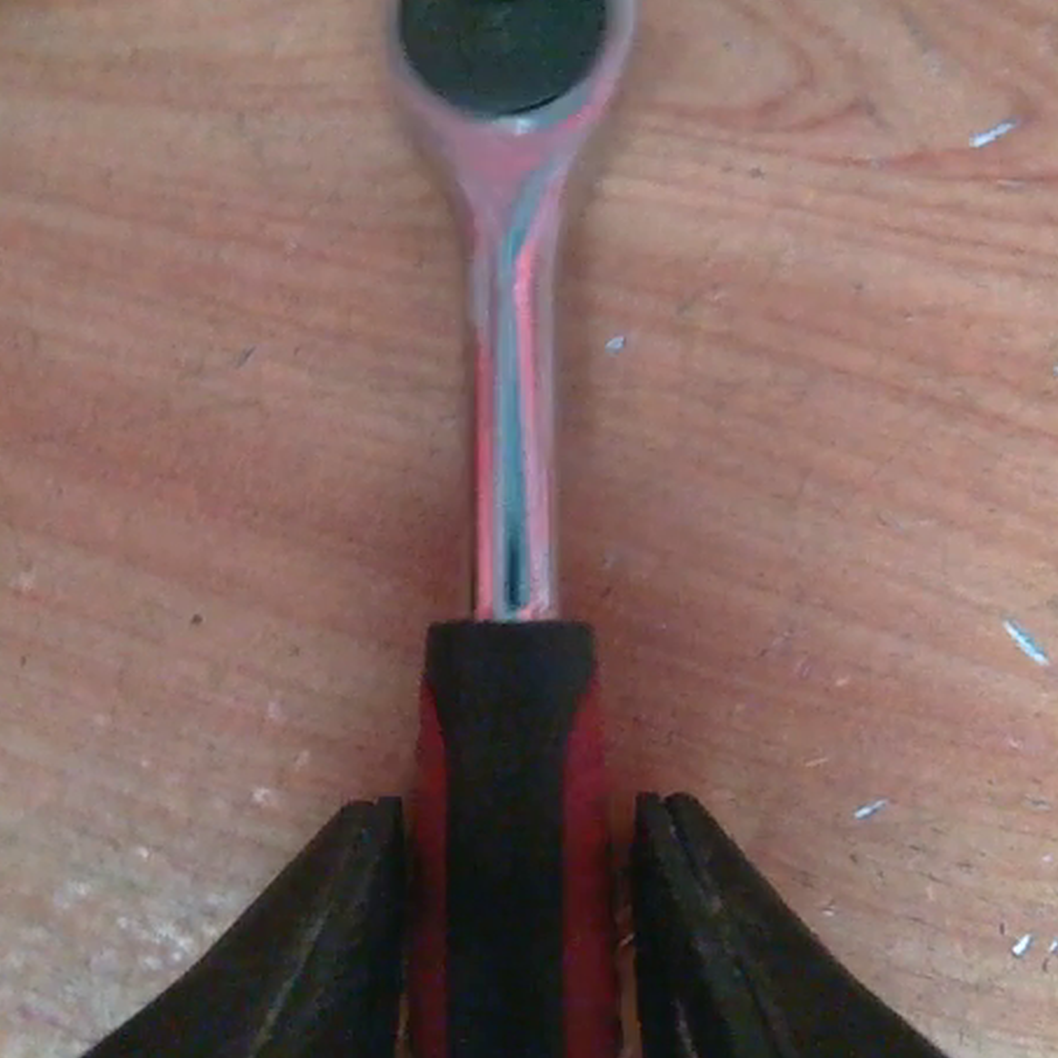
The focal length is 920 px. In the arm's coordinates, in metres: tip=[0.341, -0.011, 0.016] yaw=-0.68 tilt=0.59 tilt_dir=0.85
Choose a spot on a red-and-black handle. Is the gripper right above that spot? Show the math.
Red-and-black handle: at (510, 933)
Going straight down, the gripper lands at: (515, 838)
Offset right in the image ≈ -0.001 m
Offset up in the image ≈ -0.006 m
Image right, in the arm's axes = (cos(yaw), sin(yaw)) = (cos(-0.68), sin(-0.68)) = (0.778, -0.629)
Image up, in the arm's axes = (-sin(yaw), cos(yaw)) = (0.629, 0.778)
Move = offset right * image right + offset up * image up = -0.001 * (0.778, -0.629) + (-0.006) * (0.629, 0.778) = (-0.005, -0.004) m
Target = tip + move = (0.341, -0.011) + (-0.005, -0.004) = (0.336, -0.015) m
Distance to move = sqrt((-0.005)^2 + (-0.004)^2) = 0.006 m
Lined up (within 0.02 m)? 0.006 < 0.02, so yes
